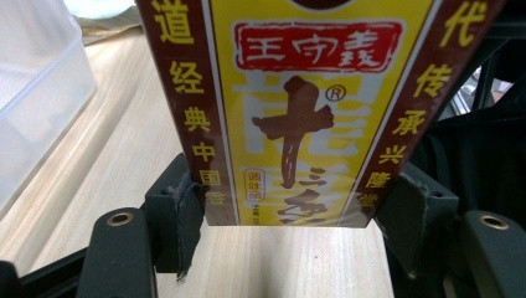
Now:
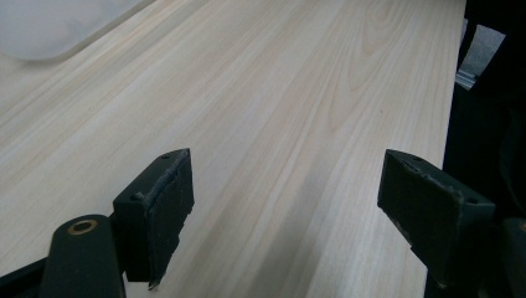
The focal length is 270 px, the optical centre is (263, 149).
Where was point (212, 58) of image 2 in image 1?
hidden
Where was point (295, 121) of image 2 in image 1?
out of view
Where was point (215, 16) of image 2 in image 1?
[98, 197]
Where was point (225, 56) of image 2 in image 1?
hidden
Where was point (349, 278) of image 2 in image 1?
out of view
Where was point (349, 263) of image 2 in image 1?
out of view
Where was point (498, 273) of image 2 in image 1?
on the gripper
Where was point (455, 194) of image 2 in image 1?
on the gripper
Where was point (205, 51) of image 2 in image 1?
hidden
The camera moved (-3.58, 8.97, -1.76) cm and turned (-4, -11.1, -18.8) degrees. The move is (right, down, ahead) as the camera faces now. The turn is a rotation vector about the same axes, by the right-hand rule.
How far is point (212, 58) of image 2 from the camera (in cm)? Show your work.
In image 1: hidden, so can't triangulate
Estimated depth ≈ 18.2 cm
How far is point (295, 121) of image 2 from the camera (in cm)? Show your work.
In image 1: out of view, so can't triangulate
Estimated depth ≈ 16.5 cm
